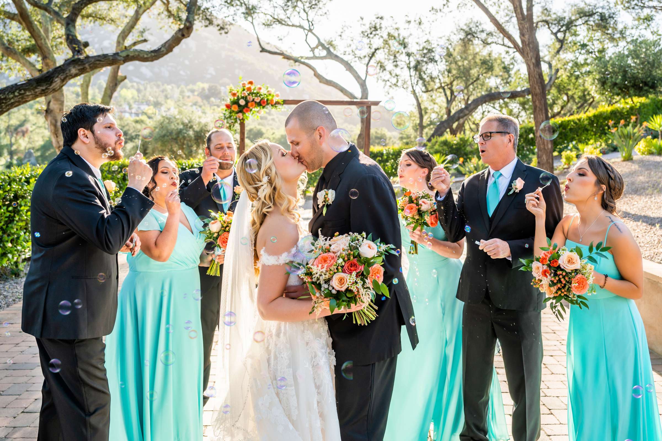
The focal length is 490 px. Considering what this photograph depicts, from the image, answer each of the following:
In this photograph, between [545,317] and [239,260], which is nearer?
[239,260]

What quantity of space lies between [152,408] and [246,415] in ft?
3.87

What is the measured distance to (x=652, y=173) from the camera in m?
10.8

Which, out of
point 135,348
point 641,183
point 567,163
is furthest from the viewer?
point 567,163

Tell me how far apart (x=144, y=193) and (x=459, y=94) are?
3.79 metres

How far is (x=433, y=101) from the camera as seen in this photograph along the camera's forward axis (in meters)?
32.0

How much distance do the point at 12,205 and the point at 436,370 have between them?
763cm

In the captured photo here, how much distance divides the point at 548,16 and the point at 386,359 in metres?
27.6

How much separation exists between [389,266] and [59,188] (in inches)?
74.1

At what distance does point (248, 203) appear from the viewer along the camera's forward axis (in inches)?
119

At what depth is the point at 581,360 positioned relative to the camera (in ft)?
10.9

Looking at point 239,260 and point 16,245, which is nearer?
point 239,260

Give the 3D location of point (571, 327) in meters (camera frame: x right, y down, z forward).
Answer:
(1.69, 0.75, 3.43)

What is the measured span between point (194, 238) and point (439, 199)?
196 centimetres

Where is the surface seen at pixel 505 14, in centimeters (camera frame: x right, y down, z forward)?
(845, -995, 2364)

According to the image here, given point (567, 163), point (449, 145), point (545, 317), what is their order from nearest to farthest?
point (545, 317)
point (567, 163)
point (449, 145)

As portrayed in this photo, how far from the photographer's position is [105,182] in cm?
346

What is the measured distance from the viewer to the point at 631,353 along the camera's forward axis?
3.14 metres

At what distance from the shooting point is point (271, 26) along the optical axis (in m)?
22.6

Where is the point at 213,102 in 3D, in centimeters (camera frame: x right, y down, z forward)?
(-1915, -1933, 7981)

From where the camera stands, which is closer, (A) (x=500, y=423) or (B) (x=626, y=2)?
(A) (x=500, y=423)

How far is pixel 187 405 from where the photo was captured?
3.54m

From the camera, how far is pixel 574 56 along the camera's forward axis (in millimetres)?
28375
